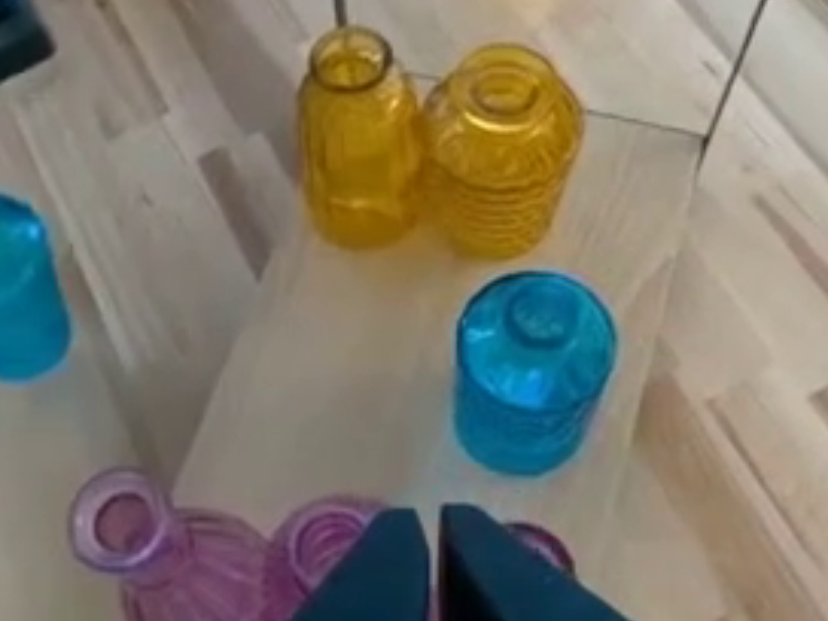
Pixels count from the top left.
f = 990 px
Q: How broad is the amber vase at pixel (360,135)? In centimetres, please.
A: About 5.6 cm.
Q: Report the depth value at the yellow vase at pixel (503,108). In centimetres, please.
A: About 42.1 cm.
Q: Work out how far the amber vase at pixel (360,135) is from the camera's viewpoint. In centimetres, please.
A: About 44.1 cm.
